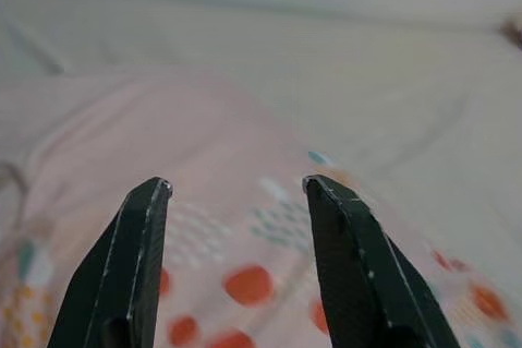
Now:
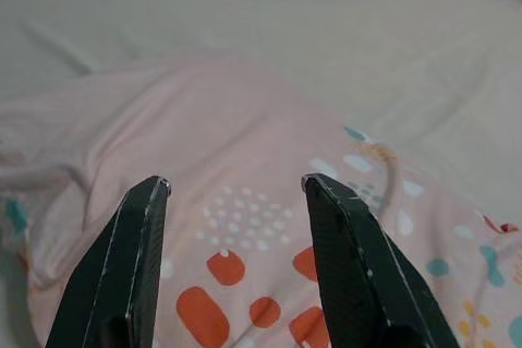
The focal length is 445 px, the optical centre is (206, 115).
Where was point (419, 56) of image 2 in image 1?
[399, 87]
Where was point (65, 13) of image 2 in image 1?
[50, 16]
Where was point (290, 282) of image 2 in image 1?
[216, 302]
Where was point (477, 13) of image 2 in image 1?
[463, 50]
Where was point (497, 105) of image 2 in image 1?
[472, 142]
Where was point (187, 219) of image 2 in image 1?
hidden
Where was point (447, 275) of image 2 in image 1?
hidden
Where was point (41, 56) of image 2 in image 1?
[19, 56]
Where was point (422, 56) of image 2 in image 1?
[403, 87]
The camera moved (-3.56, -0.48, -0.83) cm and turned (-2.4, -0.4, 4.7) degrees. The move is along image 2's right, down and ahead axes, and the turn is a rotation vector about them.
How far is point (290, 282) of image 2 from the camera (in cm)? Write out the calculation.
Match in image 1: (216, 302)
Lens distortion: small
Corrected for the turn = (216, 302) rotated by (2.4, 0.4, -4.7) degrees = (233, 279)
Parallax in x = 233 - 290 = -57 px
Pixels from centre = 233 - 206 = 27 px
Depth = (focal length · move right - pixels from centre · move ahead) / parallax = (445 · (-3.56) - 27 · (-0.83)) / (-57) = (-1584.2 - (-22.41)) / (-57) = -1561.79 / (-57) = 27.4 cm
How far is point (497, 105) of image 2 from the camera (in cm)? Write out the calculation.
Match in image 1: (472, 142)
Lens distortion: small
Corrected for the turn = (472, 142) rotated by (2.4, 0.4, -4.7) degrees = (477, 101)
Parallax in x = 477 - 497 = -20 px
Pixels from centre = 477 - 206 = 271 px
Depth = (focal length · move right - pixels from centre · move ahead) / parallax = (445 · (-3.56) - 271 · (-0.83)) / (-20) = (-1584.2 - (-224.93)) / (-20) = -1359.27 / (-20) = 68.0 cm
